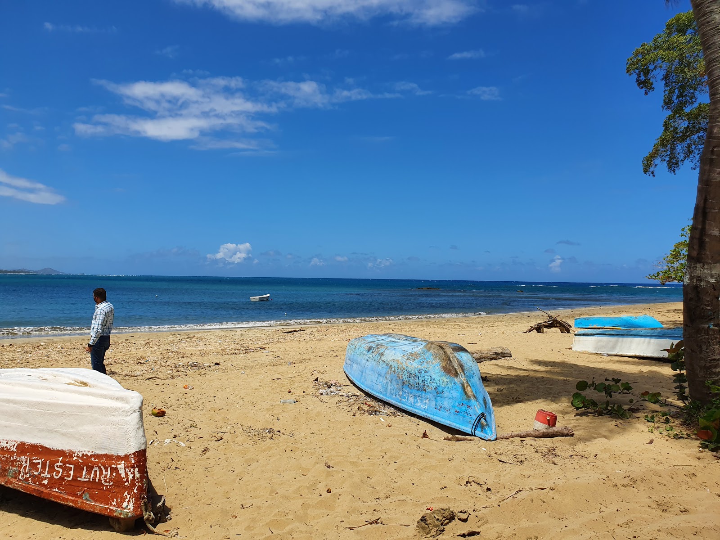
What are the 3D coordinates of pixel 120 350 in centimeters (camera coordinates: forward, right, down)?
(1188, -687, 232)

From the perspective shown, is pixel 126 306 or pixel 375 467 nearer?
pixel 375 467

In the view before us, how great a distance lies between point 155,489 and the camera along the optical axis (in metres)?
3.92

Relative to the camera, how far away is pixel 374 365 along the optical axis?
6934 millimetres

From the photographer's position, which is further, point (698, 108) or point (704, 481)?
point (698, 108)

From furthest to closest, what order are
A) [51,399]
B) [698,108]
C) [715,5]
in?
[698,108], [715,5], [51,399]

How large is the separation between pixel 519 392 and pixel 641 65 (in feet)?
29.1

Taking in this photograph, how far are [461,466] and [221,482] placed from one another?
8.17 ft

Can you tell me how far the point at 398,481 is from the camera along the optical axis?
4172 mm

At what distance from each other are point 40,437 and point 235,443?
6.97ft

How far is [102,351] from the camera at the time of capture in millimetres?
6723

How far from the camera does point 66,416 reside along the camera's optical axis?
3.36 meters

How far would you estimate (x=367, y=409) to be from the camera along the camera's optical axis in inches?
248

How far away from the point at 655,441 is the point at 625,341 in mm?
6045

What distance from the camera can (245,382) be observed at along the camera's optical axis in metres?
7.80

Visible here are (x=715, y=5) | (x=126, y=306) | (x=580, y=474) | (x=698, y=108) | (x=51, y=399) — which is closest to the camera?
(x=51, y=399)

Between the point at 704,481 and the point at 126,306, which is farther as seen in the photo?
the point at 126,306

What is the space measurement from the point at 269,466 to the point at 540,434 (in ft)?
10.7

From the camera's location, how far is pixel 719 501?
11.6 feet

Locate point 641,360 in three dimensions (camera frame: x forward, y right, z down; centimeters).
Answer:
(963, 653, 211)

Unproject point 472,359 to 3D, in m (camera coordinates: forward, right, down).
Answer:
(6.32, 1.72, 1.36)

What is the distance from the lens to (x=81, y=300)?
3416cm

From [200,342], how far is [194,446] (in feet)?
31.4
